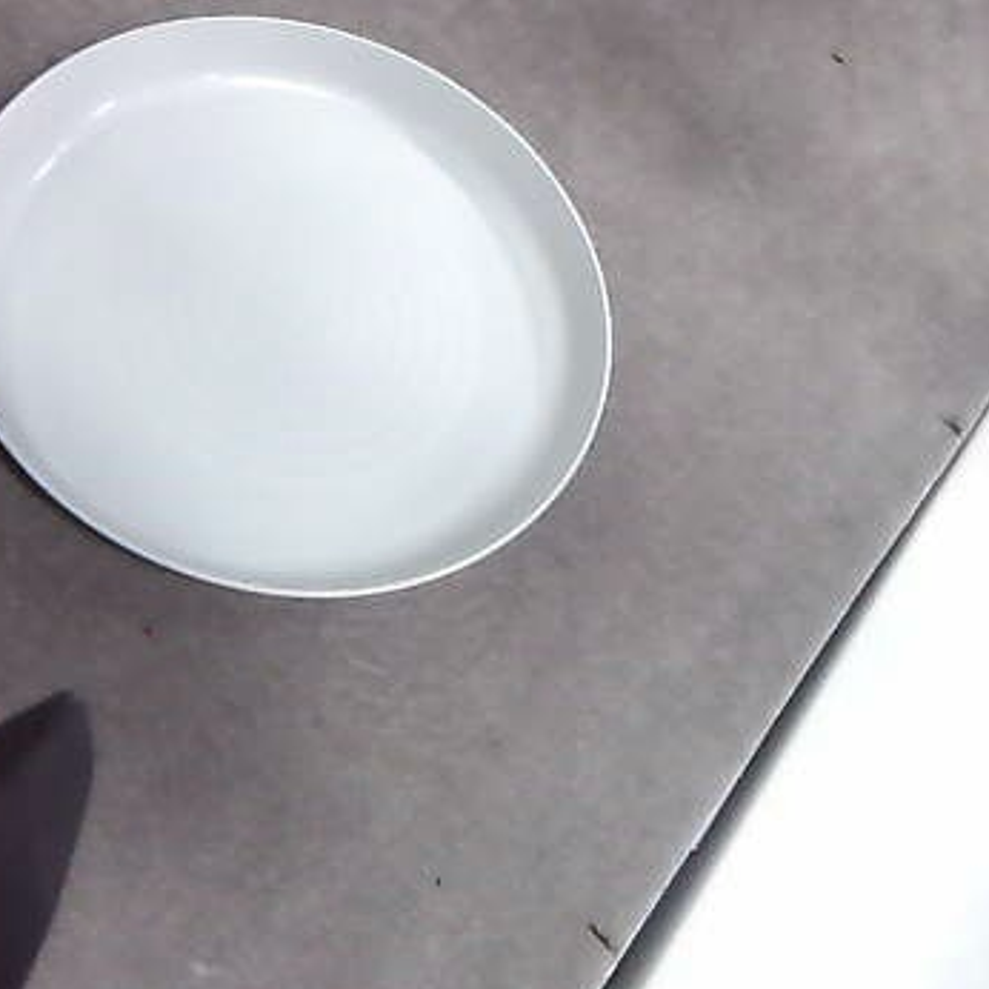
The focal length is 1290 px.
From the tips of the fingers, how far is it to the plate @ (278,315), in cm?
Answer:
27.6 centimetres
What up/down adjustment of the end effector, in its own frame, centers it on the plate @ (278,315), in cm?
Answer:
down 3.6 centimetres
